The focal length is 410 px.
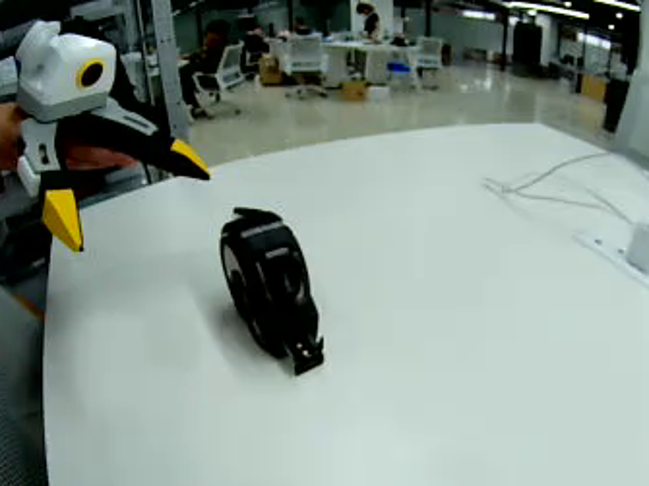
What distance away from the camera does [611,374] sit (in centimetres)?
25.4

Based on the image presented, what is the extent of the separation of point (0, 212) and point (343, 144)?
2.974 feet

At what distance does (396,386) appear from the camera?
0.839ft

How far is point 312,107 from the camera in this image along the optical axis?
3820 mm

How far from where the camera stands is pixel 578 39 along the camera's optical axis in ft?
14.768

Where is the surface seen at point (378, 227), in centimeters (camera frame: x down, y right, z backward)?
(-1.7, 5.8, -43.9)

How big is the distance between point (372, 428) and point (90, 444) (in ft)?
0.601

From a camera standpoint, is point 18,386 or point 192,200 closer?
point 18,386

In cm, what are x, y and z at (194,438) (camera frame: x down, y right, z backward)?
(11.7, -7.9, -22.0)

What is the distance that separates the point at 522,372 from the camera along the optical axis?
0.262 m

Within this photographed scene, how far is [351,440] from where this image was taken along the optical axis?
0.725ft

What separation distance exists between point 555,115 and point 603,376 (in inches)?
181.23

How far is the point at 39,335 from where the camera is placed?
0.322 meters

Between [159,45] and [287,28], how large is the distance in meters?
5.063

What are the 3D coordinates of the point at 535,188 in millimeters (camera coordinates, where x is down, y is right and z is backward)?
(-90, 314, -555)

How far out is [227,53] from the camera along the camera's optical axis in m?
3.735

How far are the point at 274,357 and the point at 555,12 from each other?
657.8 centimetres

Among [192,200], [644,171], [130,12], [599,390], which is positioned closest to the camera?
[599,390]

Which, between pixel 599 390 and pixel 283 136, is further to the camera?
pixel 283 136

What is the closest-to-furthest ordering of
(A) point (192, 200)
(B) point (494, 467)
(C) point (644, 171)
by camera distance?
(B) point (494, 467) < (A) point (192, 200) < (C) point (644, 171)

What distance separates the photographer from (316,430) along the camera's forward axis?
0.745 feet
